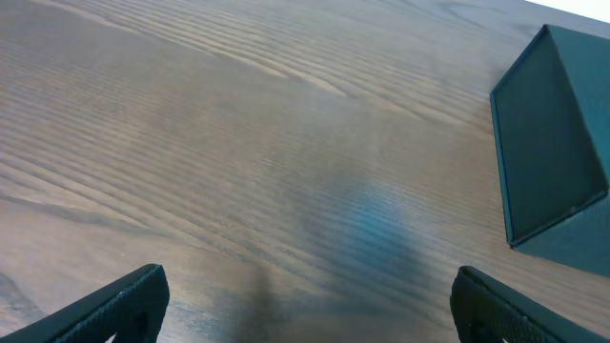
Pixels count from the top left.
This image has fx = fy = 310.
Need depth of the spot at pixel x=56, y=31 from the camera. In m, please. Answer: 0.294
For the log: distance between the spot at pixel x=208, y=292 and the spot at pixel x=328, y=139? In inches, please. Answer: 5.9
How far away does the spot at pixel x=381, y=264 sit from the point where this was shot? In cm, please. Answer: 20.8
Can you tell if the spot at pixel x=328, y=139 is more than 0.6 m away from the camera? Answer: No.
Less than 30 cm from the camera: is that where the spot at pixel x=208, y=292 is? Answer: Yes.
